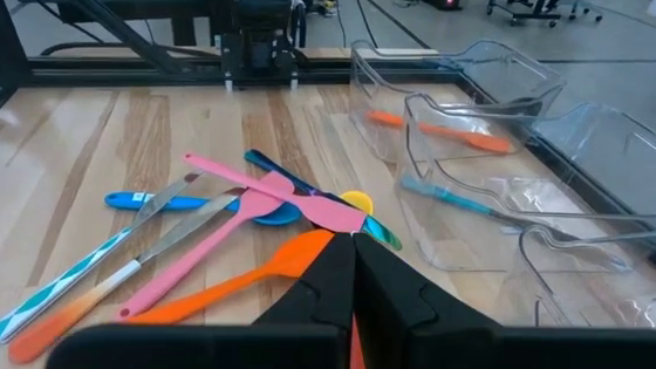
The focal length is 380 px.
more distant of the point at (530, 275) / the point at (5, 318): The point at (5, 318)
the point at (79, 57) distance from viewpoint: 0.600 metres
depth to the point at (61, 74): 0.557 metres
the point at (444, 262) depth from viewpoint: 0.372 metres
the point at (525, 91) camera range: 0.601 metres
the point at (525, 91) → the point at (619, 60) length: 4.081 metres
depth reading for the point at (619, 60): 3.688 metres
